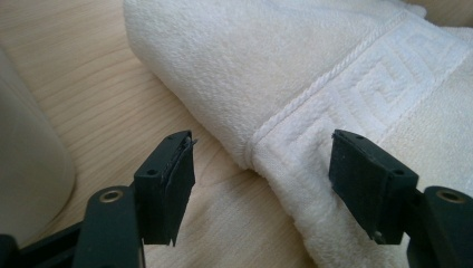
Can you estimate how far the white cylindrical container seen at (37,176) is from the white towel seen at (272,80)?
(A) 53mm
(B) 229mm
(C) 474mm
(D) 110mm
D
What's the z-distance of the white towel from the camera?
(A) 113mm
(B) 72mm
A
